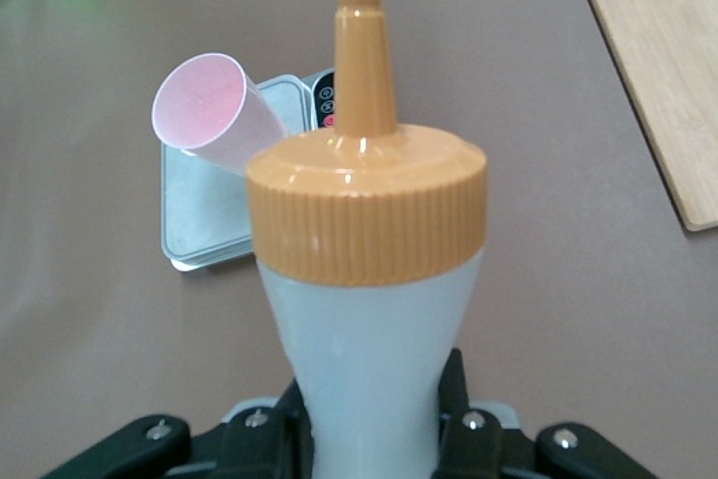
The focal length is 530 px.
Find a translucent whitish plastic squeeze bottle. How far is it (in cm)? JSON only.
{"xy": [369, 204], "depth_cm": 9.0}
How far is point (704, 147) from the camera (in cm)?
36.8
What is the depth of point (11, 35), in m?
0.661
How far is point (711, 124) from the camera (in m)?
0.371
